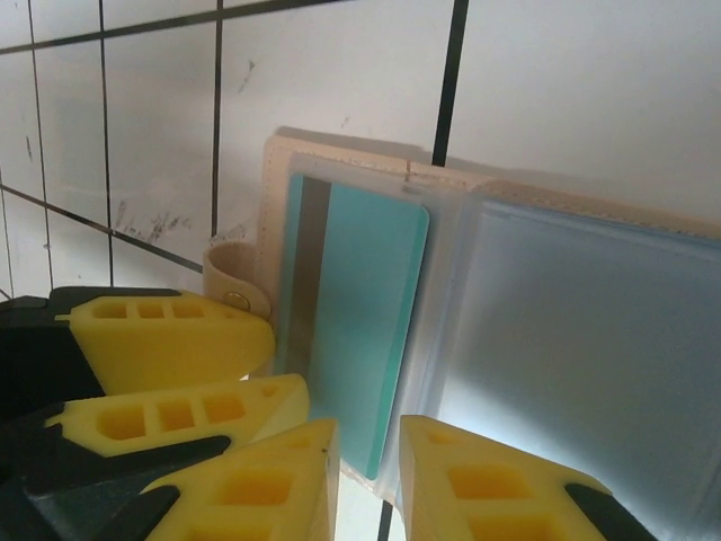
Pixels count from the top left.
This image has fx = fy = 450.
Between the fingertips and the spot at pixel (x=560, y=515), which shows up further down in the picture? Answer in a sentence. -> In the picture, the spot at pixel (x=560, y=515) appears further down.
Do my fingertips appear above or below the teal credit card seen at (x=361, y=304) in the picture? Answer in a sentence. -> The fingertips appear below the teal credit card seen at (x=361, y=304) in the picture.
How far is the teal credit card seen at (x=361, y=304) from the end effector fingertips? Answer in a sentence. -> The teal credit card seen at (x=361, y=304) lies roughly 4.6cm from the fingertips.
